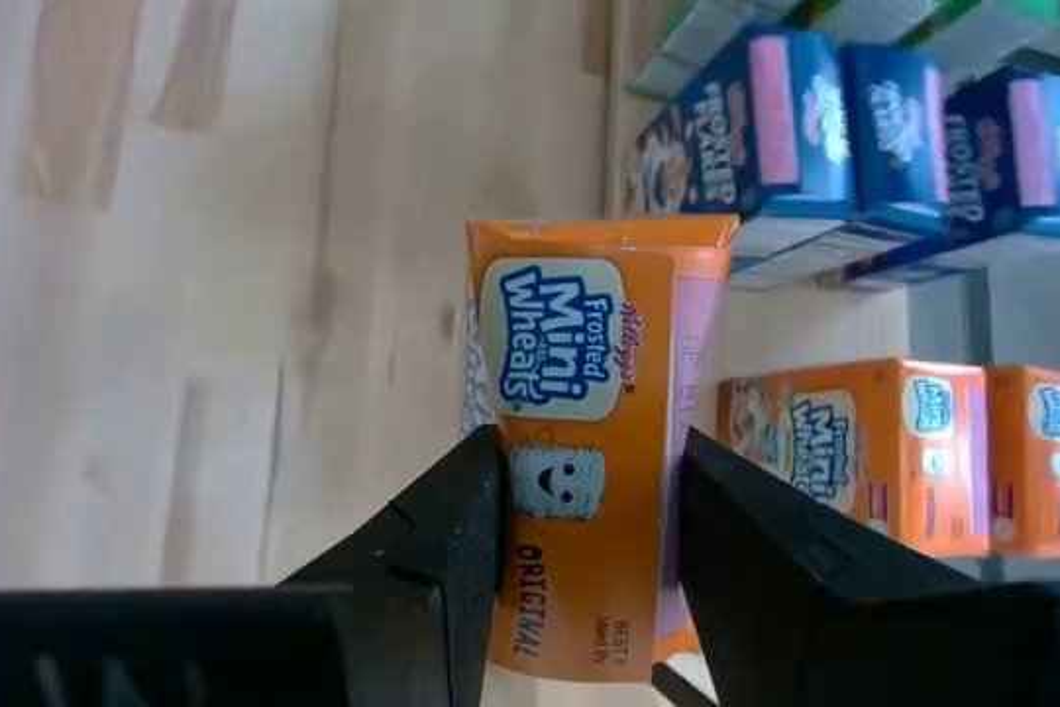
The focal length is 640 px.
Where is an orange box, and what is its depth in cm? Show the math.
Pixel: (1045, 401)
Edge pixels: (1043, 370), (1048, 557)
Apparent size = √((1048 - 1043)² + (557 - 370)²) = 187 px
Real size ≈ 7.0 cm
Distance = focal length × real size / apparent size = 640 × 7.0 / 187 = 24.0 cm
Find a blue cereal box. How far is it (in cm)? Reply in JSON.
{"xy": [741, 154], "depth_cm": 23.3}
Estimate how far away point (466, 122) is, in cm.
37.0
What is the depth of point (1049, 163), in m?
0.258
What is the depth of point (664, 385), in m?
0.088
